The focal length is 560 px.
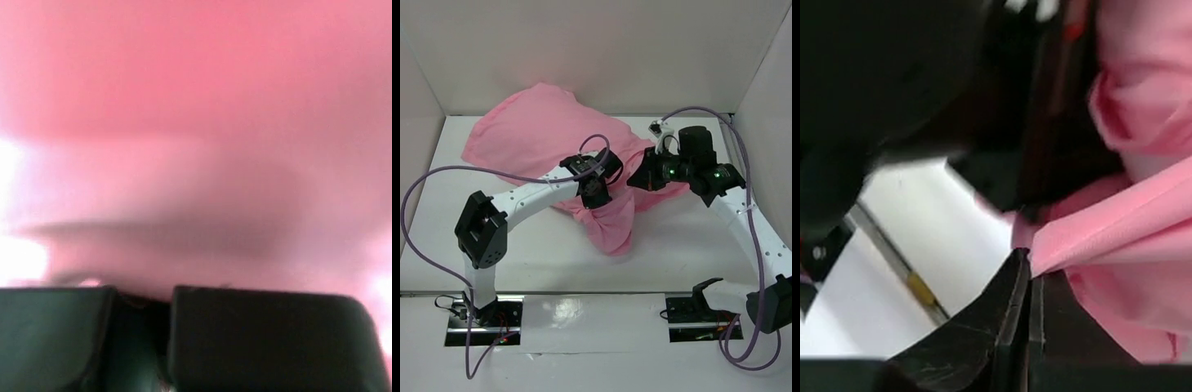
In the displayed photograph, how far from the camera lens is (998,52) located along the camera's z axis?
19.2 centimetres

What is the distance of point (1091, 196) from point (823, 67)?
15.7 cm

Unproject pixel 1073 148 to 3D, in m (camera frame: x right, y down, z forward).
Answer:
(0.033, -0.020, 0.237)

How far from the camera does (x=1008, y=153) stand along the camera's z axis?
8.53 inches

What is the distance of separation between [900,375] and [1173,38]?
0.700 feet

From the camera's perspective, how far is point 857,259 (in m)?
0.570

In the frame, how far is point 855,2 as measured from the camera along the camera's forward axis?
11.1cm

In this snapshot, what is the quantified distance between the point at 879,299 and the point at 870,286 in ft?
0.056

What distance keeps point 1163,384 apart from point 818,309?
23.97 inches

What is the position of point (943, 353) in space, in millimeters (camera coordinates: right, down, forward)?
(-7, 22, 79)

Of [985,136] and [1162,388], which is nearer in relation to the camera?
[1162,388]

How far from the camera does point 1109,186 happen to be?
0.258 meters

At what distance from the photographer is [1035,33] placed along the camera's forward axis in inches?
7.64

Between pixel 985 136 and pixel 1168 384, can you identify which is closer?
pixel 1168 384

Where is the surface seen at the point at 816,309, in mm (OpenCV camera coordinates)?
(-183, 117, 602)

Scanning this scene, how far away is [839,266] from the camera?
0.586 meters

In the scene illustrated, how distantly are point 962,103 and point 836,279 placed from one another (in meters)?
0.439

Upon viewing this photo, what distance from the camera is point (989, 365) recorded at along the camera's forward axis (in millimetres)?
75

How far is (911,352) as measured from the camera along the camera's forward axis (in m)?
0.082
